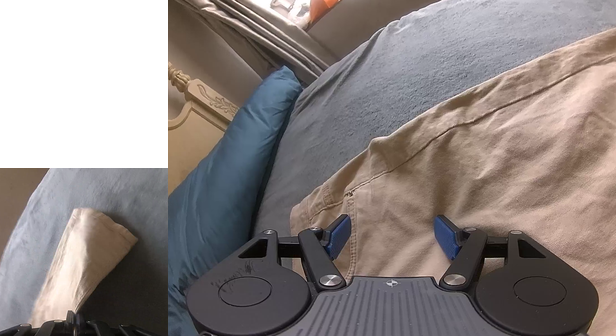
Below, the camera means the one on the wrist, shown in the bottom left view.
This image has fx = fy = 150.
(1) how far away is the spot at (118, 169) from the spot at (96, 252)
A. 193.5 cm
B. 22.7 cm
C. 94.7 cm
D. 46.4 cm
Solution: B.
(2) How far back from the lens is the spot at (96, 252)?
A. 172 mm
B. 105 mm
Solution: A.
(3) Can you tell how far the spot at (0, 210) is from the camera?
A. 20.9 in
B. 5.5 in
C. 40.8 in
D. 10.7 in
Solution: C.
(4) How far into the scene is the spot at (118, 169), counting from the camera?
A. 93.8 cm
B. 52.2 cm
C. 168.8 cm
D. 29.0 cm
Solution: D.
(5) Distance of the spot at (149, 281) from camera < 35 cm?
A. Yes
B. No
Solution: A.
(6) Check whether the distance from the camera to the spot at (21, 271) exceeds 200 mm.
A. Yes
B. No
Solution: A.
